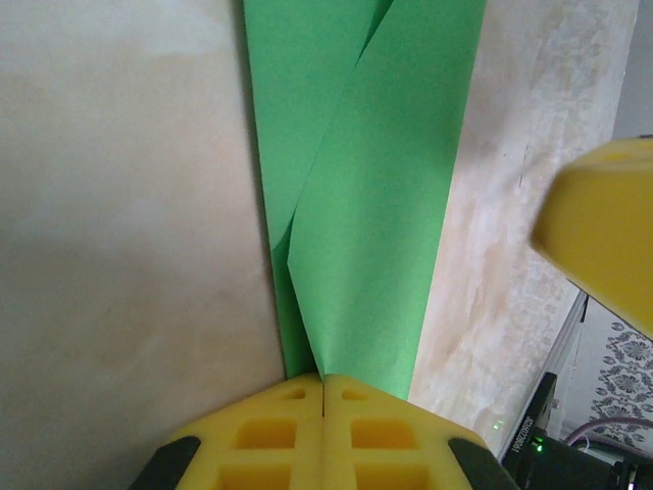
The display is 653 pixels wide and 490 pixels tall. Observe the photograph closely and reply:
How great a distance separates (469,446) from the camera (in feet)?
0.202

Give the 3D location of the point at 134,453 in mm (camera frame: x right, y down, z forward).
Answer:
(-30, 33, 63)

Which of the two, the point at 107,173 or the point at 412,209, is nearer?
the point at 107,173

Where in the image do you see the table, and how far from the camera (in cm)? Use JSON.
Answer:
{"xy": [122, 204], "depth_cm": 5.4}

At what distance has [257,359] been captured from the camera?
0.080 metres

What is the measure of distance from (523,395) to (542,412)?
69 millimetres

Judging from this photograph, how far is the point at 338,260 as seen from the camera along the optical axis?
0.087 m

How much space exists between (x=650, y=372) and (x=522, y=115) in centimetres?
56.5

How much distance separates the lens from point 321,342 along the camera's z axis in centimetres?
8.9

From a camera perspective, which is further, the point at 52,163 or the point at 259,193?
the point at 259,193

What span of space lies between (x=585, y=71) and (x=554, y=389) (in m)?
0.310

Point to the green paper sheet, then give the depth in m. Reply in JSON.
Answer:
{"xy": [357, 204], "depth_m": 0.087}

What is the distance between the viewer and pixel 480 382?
21.5cm

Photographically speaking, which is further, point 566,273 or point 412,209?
point 412,209

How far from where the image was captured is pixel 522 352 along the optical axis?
0.949 feet

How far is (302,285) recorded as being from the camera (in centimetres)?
8.2

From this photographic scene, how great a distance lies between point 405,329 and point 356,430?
1.66 inches

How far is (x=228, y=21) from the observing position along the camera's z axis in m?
0.060

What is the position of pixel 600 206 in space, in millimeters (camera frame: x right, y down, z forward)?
(43, -6, 61)
